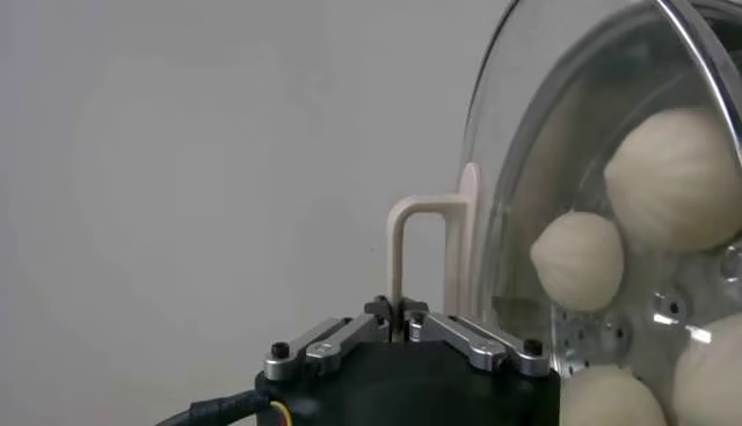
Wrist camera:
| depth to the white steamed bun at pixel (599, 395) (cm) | 23 |
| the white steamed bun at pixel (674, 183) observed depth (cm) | 19 |
